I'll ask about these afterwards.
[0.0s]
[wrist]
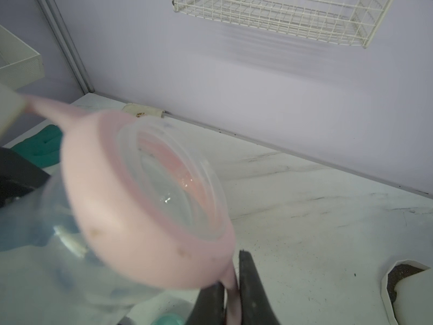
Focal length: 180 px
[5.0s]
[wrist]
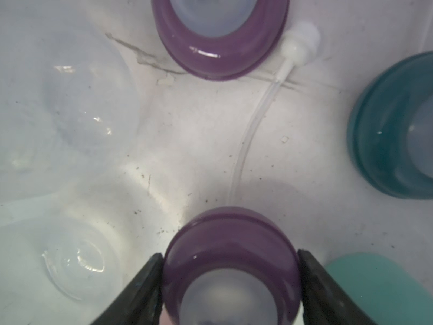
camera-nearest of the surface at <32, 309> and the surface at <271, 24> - The surface at <271, 24>
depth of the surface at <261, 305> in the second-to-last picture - 6 cm
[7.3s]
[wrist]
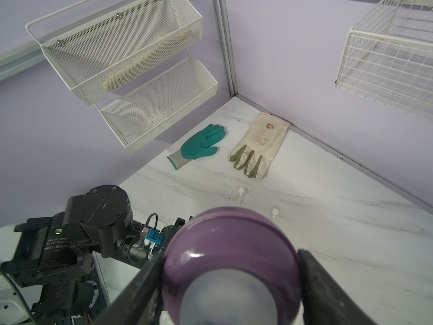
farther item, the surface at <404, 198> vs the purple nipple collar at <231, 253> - The surface at <404, 198>
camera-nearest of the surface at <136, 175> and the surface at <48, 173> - The surface at <48, 173>
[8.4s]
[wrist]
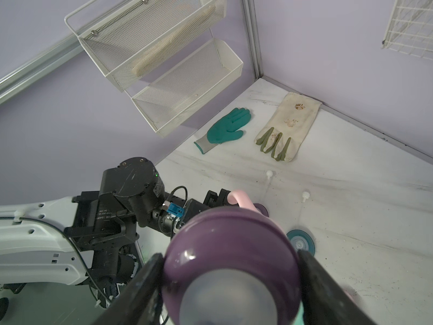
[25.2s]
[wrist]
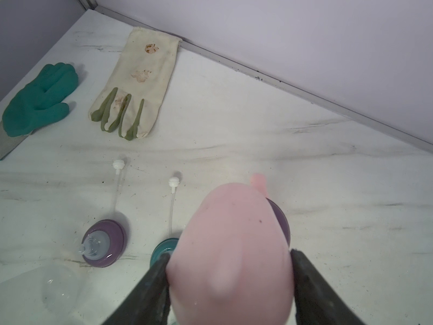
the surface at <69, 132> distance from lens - 40 cm
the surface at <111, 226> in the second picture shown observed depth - 13 cm
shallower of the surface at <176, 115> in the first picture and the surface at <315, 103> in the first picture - The surface at <315, 103> in the first picture
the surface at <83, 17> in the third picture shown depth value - 43 cm
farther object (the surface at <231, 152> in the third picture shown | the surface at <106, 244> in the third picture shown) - The surface at <231, 152> in the third picture shown
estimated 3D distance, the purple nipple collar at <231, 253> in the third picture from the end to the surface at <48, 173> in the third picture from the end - 69 cm
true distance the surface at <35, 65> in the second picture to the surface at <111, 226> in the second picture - 10 cm
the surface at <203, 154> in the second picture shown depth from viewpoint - 11 cm
